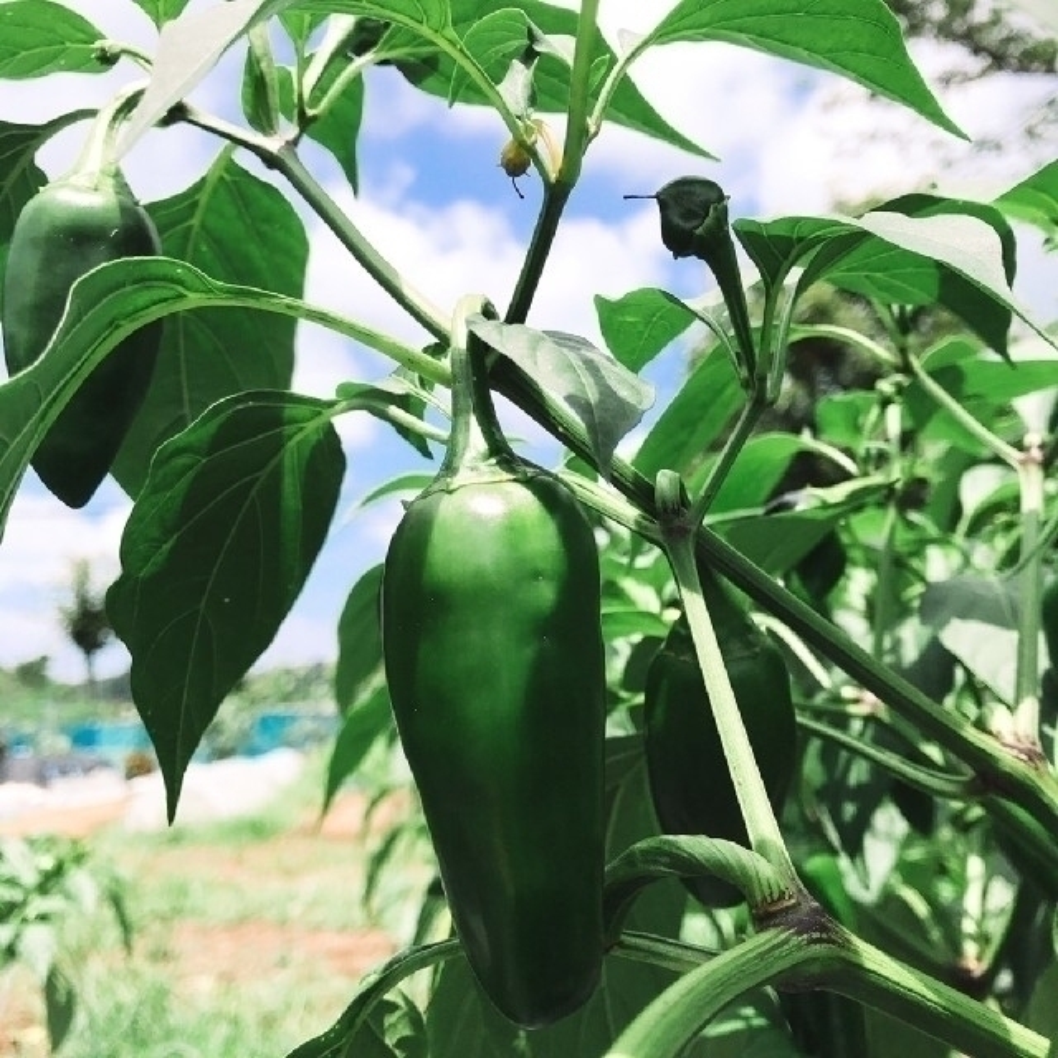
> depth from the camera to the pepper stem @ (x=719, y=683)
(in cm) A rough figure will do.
about 28 cm
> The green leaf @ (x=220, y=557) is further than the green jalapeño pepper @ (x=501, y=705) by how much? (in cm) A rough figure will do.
about 8 cm
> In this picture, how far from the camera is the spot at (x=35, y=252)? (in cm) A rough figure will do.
about 32 cm
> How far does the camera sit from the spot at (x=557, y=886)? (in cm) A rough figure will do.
about 28 cm
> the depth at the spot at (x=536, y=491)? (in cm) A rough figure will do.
about 28 cm
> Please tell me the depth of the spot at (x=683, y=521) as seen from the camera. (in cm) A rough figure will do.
about 30 cm
